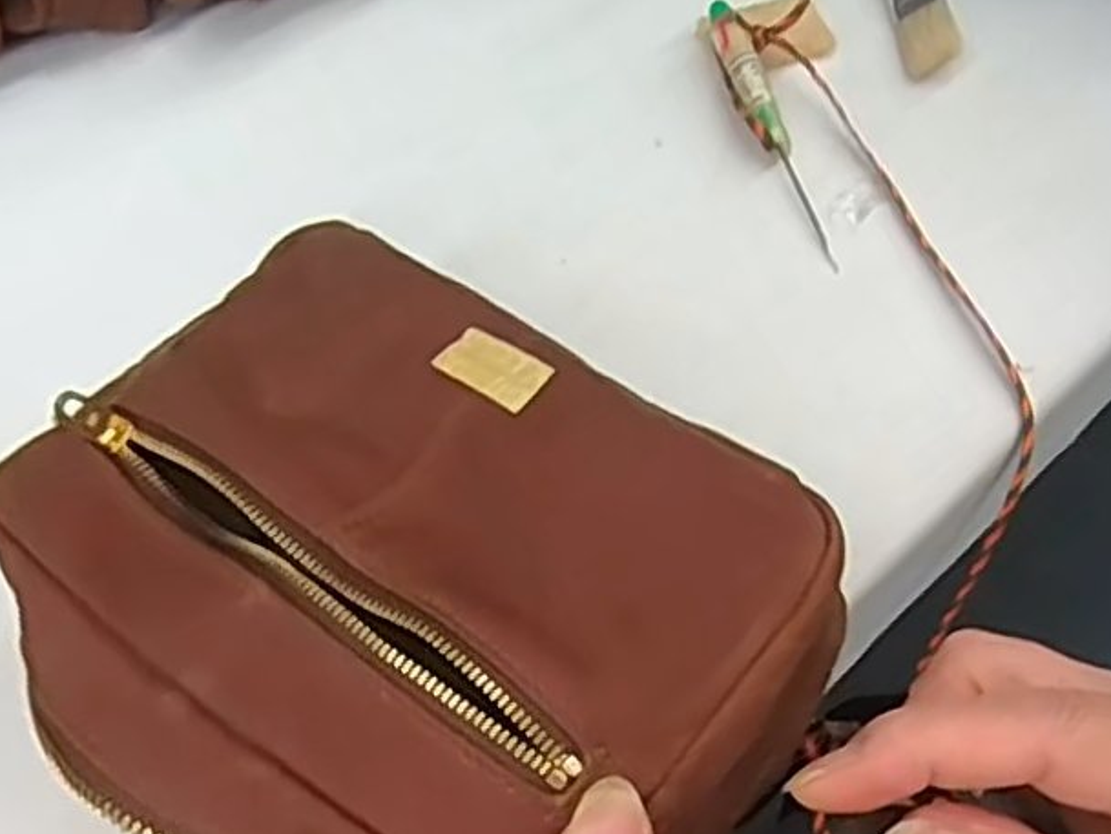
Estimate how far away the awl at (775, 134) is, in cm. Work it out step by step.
Edges: (719, 0), (833, 270)
Physical size ≈ 10.5 cm
Apparent size = √((833 - 719)² + (270 - 0)²) = 293 px
Focal length ≈ 1100 px
Depth = focal length · physical size / apparent size = 1100 · 10.5 / 293 = 39.4 cm
